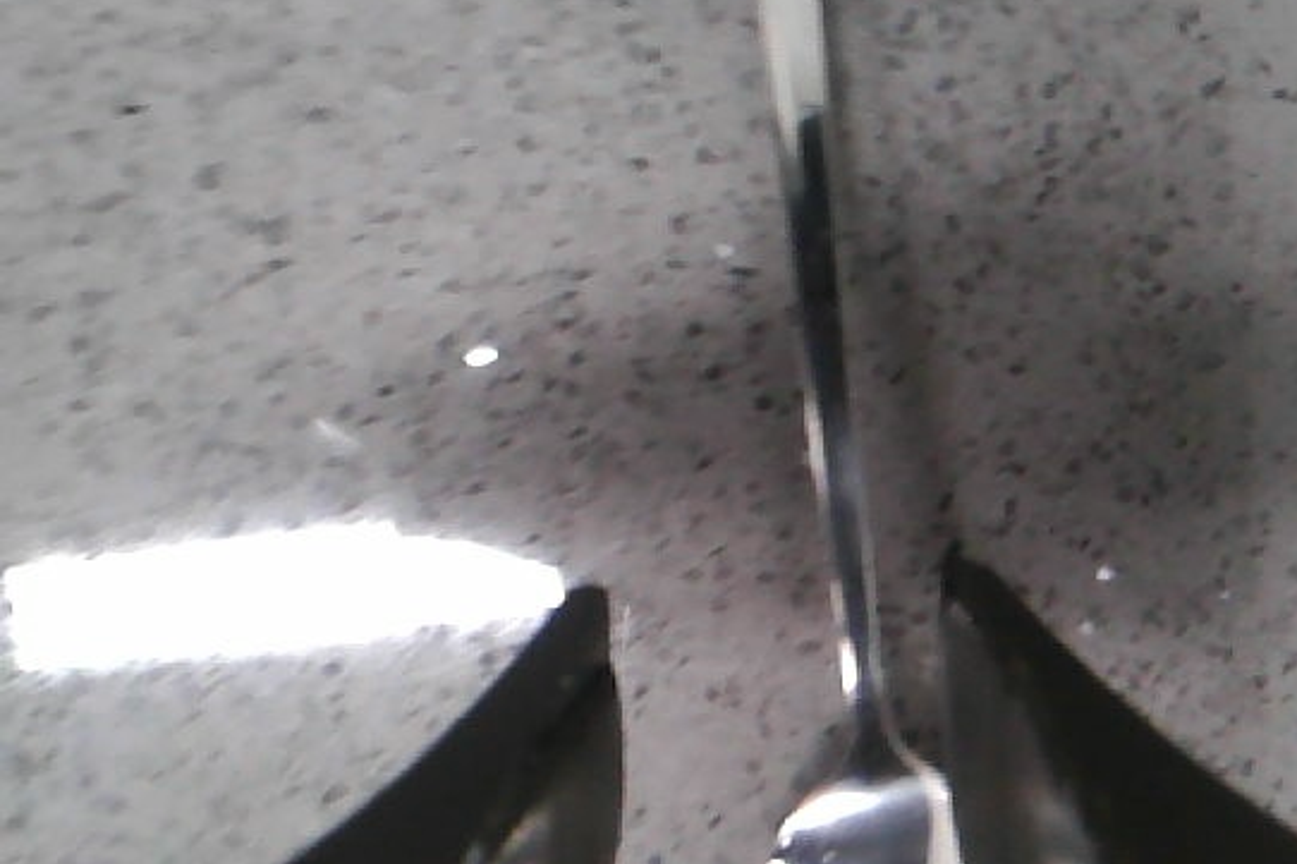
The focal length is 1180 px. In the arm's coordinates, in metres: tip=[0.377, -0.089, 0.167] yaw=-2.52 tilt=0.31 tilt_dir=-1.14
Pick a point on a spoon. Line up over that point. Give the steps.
Spoon: pixel (814, 345)
Where the gripper would land: (761, 536)
Gap right in the picture ~ 0.009 m
Gap up in the picture ~ 0.028 m
Picture right, in the arm's axes = (cos(yaw), sin(yaw)) = (cos(-2.52), sin(-2.52)) = (-0.813, -0.582)
Picture up, in the arm's axes = (-sin(yaw), cos(yaw)) = (0.582, -0.813)
Move = gap right * picture right + gap up * picture up = 0.009 * (-0.813, -0.582) + 0.028 * (0.582, -0.813) = (0.009, -0.028) m
Target = tip + move = (0.377, -0.089) + (0.009, -0.028) = (0.386, -0.117) m
Length of the move = sqrt(0.009**2 + (-0.028)**2) = 0.029 m
Already lined up (within 0.02 m)? 0.029 >= 0.02, so no
